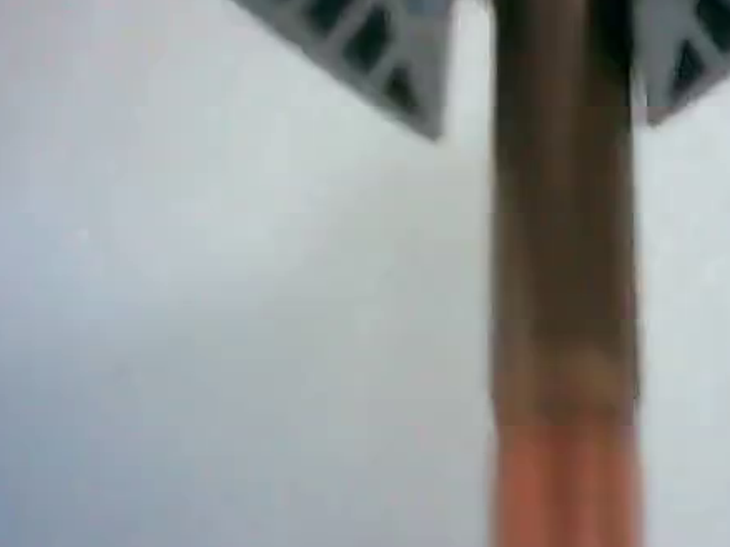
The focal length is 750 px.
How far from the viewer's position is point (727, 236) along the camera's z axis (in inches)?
5.85

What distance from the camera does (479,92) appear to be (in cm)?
14.1

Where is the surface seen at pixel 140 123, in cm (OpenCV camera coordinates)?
(-4.4, -3.0, 14.9)

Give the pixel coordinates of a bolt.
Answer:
(562,368)

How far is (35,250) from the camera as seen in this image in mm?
164

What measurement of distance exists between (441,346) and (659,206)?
5.4 cm

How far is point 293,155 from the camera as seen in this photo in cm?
14.9

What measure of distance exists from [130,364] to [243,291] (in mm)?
35

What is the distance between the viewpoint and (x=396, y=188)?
0.494ft

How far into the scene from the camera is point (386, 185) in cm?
15.0

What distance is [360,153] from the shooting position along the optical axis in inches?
5.83

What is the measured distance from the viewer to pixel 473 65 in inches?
5.47

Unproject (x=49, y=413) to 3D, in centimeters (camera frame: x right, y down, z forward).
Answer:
(-7.6, 3.4, 18.4)

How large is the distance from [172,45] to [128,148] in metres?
0.023

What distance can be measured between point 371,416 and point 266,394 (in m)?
0.025
